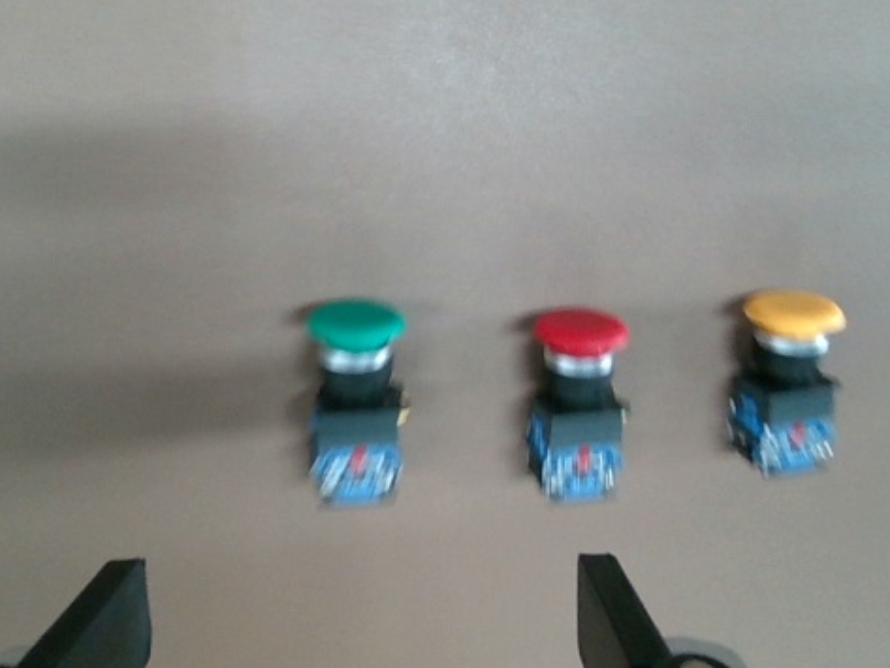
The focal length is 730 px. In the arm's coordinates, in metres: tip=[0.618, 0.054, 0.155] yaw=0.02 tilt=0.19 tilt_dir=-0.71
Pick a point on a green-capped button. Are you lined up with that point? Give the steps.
Green-capped button: at (354, 324)
Spot straight below the gripper: (335, 384)
Error right in the picture ≈ 0.008 m
Error up in the picture ≈ 0.023 m
Picture right, in the arm's axes = (cos(yaw), sin(yaw)) = (cos(0.02), sin(0.02)) = (1.000, 0.020)
Picture up, in the arm's axes = (-sin(yaw), cos(yaw)) = (-0.020, 1.000)
Move = error right × picture right + error up × picture up = 0.008 × (1.000, 0.020) + 0.023 × (-0.020, 1.000) = (0.008, 0.023) m
New position = tip + move = (0.618, 0.054) + (0.008, 0.023) = (0.626, 0.077) m
Distance to move = √(0.008² + 0.023²) = 0.024 m
Lined up (within 0.02 m)? 0.024 ≥ 0.02, so no
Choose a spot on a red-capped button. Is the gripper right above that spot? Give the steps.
Red-capped button: at (571, 330)
Spot straight below the gripper: (335, 384)
Error right in the picture ≈ 0.097 m
Error up in the picture ≈ 0.015 m
Picture right, in the arm's axes = (cos(yaw), sin(yaw)) = (cos(0.02), sin(0.02)) = (1.000, 0.020)
Picture up, in the arm's axes = (-sin(yaw), cos(yaw)) = (-0.020, 1.000)
Move = error right × picture right + error up × picture up = 0.097 × (1.000, 0.020) + 0.015 × (-0.020, 1.000) = (0.097, 0.017) m
New position = tip + move = (0.618, 0.054) + (0.097, 0.017) = (0.715, 0.071) m
Distance to move = √(0.097² + 0.017²) = 0.098 m
Lined up (within 0.02 m)? 0.098 ≥ 0.02, so no
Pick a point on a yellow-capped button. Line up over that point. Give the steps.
Yellow-capped button: at (789, 315)
Spot straight below the gripper: (335, 384)
Error right in the picture ≈ 0.193 m
Error up in the picture ≈ 0.017 m
Picture right, in the arm's axes = (cos(yaw), sin(yaw)) = (cos(0.02), sin(0.02)) = (1.000, 0.020)
Picture up, in the arm's axes = (-sin(yaw), cos(yaw)) = (-0.020, 1.000)
Move = error right × picture right + error up × picture up = 0.193 × (1.000, 0.020) + 0.017 × (-0.020, 1.000) = (0.193, 0.021) m
New position = tip + move = (0.618, 0.054) + (0.193, 0.021) = (0.811, 0.075) m
Distance to move = √(0.193² + 0.021²) = 0.194 m
Already lined up (within 0.02 m)? 0.194 ≥ 0.02, so no
